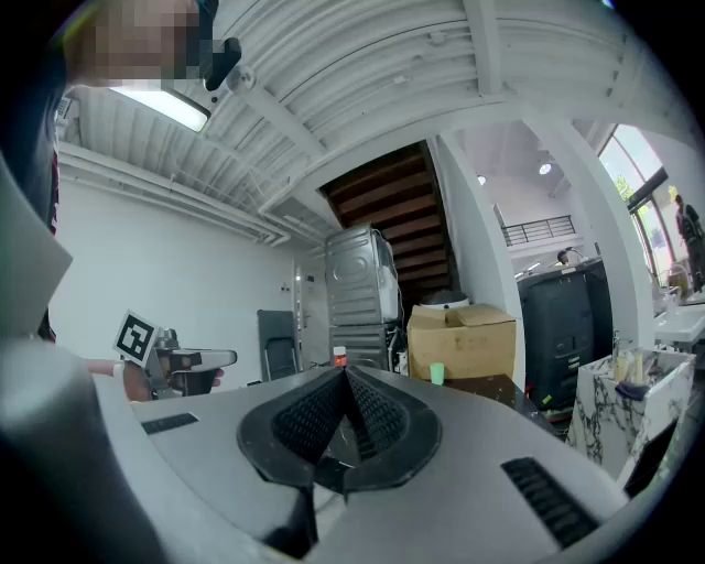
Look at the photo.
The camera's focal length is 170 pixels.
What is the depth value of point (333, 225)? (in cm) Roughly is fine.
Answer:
244 cm
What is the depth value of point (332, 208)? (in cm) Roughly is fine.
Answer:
200 cm
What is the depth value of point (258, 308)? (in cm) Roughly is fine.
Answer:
220 cm
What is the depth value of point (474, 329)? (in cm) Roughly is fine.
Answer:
65 cm
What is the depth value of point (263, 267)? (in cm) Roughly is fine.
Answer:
243 cm
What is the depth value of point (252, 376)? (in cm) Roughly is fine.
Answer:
184 cm
